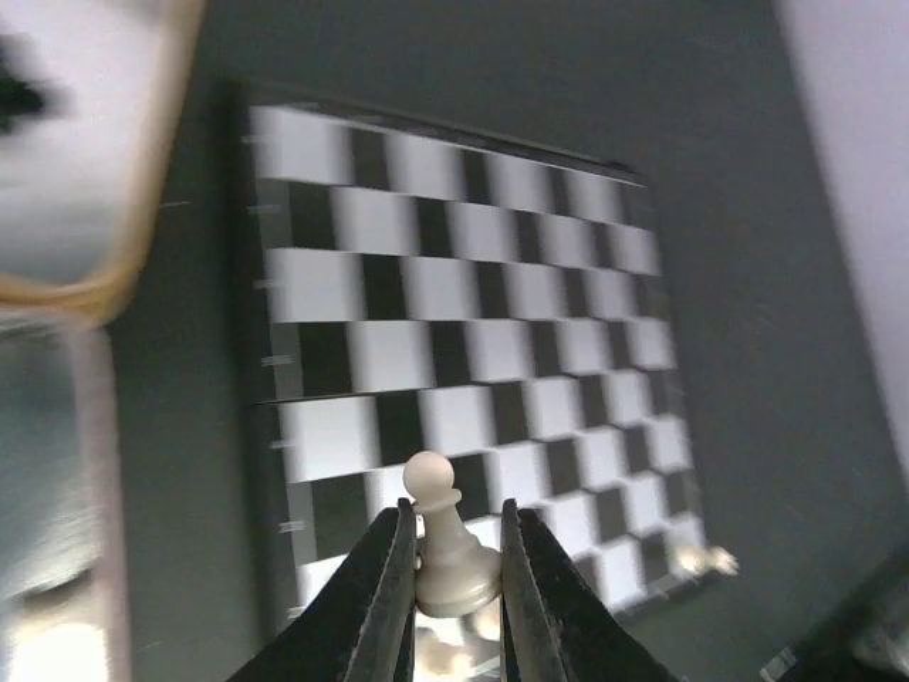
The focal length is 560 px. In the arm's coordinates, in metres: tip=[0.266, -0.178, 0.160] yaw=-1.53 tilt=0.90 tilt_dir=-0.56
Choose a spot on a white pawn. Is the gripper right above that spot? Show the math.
White pawn: pixel (459, 581)
Where the gripper would land: (460, 536)
Offset right in the picture ≈ -0.003 m
Offset up in the picture ≈ -0.007 m
Picture right, in the arm's axes = (cos(yaw), sin(yaw)) = (cos(-1.53), sin(-1.53)) = (0.041, -0.999)
Picture up, in the arm's axes = (-sin(yaw), cos(yaw)) = (0.999, 0.041)
Move = offset right × picture right + offset up × picture up = -0.003 × (0.041, -0.999) + (-0.007) × (0.999, 0.041) = (-0.007, 0.003) m
Goal = tip + move = (0.266, -0.178) + (-0.007, 0.003) = (0.259, -0.175) m
Distance to move = √((-0.007)² + 0.003²) = 0.008 m
Lined up (within 0.02 m)? 0.008 < 0.02, so yes
